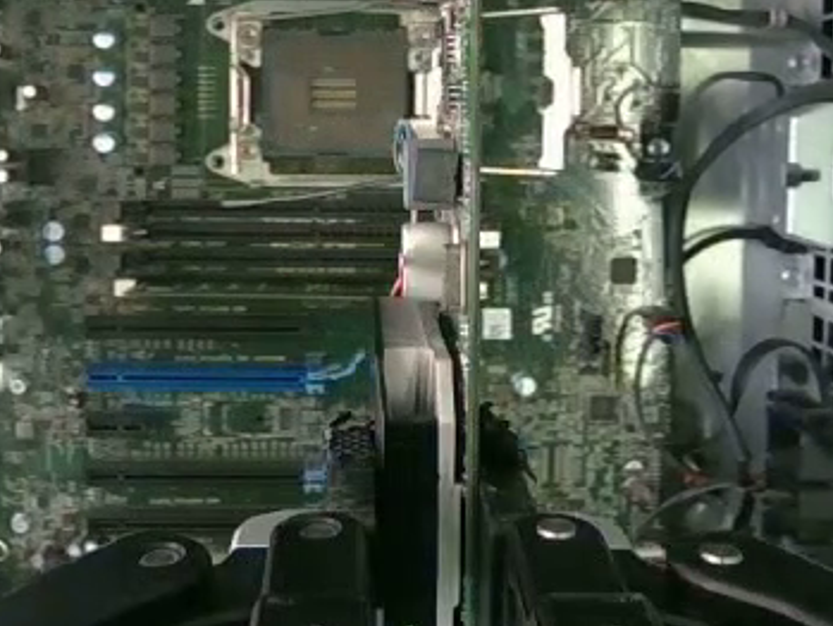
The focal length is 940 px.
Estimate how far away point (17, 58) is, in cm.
38.0
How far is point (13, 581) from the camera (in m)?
0.391
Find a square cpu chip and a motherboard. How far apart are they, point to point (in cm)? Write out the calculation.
Square cpu chip: pixel (332, 91), depth ≈ 38.3 cm
Motherboard: pixel (180, 216), depth ≈ 38.3 cm
Gap in the image plane ≈ 8.0 cm
Depth gap = 38.3 - 38.3 = 0.0 cm
Distance = √(gap in the image plane² + depth gap²) = √(8.0² + 0.0²) = 8.0 cm
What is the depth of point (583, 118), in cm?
38.7
